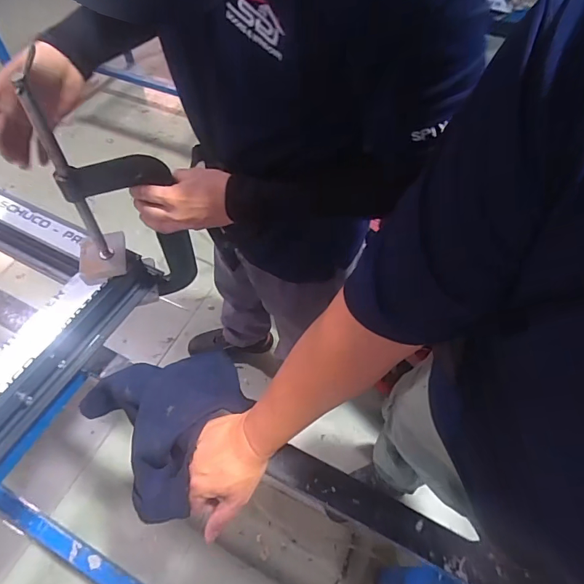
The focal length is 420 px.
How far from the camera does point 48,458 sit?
1256 mm

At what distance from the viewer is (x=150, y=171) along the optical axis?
539 millimetres

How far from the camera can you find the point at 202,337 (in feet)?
4.79

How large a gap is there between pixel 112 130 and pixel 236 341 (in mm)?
1372

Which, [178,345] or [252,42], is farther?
[178,345]

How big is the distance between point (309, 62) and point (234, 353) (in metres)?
1.13

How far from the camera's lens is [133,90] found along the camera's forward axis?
228.0cm

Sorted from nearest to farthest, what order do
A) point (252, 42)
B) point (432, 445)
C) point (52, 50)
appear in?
1. point (252, 42)
2. point (52, 50)
3. point (432, 445)

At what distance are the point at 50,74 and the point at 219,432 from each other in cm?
49.0

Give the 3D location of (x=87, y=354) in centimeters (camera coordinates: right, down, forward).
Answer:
(-30.6, 9.2, 62.9)

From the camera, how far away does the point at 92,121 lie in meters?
2.07

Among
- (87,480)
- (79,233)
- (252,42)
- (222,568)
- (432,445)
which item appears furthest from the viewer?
(87,480)

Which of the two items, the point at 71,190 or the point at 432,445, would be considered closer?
the point at 71,190

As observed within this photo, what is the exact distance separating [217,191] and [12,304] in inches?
15.83

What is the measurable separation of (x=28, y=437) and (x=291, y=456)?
36.8 cm

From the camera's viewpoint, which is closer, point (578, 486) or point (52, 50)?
point (578, 486)

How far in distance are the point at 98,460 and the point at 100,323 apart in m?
0.88

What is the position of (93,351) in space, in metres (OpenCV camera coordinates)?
(-0.301, 0.088, 0.638)

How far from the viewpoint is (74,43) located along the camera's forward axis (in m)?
0.53

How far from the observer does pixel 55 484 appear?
4.008 feet

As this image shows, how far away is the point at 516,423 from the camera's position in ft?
1.35

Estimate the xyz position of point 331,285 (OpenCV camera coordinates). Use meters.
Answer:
(0.068, -0.013, 0.713)

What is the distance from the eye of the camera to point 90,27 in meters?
0.51
